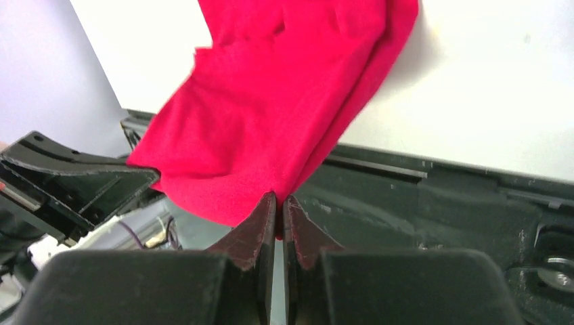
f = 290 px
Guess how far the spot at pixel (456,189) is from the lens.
The camera is separated from the spot at pixel (456,189) by 24.5 centimeters.
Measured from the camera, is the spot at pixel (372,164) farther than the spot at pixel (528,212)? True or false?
true
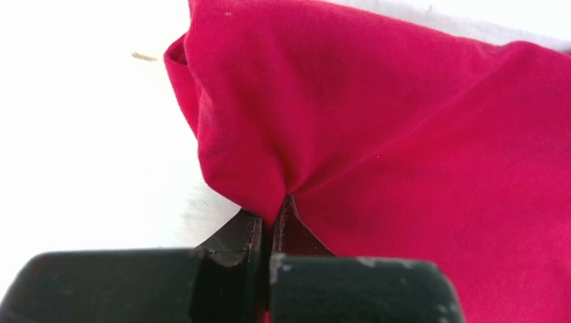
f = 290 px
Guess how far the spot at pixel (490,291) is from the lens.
The camera is separated from the spot at pixel (490,291) by 17.5 centimeters.
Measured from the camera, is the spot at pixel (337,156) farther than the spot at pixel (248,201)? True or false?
true
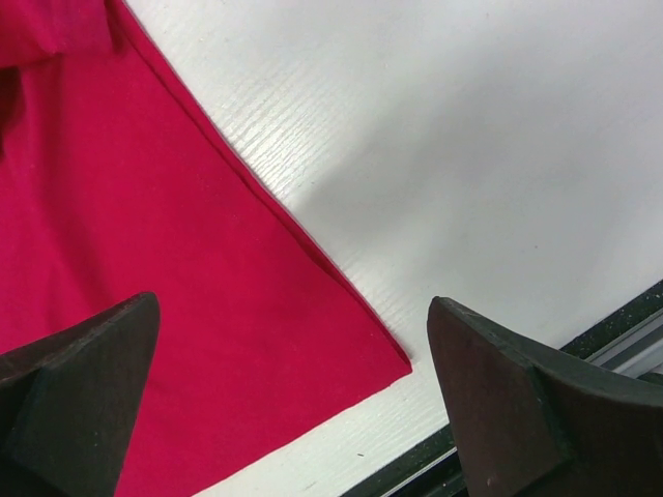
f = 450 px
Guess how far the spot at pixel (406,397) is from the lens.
The camera is separated from the spot at pixel (406,397) by 23.6 centimeters.
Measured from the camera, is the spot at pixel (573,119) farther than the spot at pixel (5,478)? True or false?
true
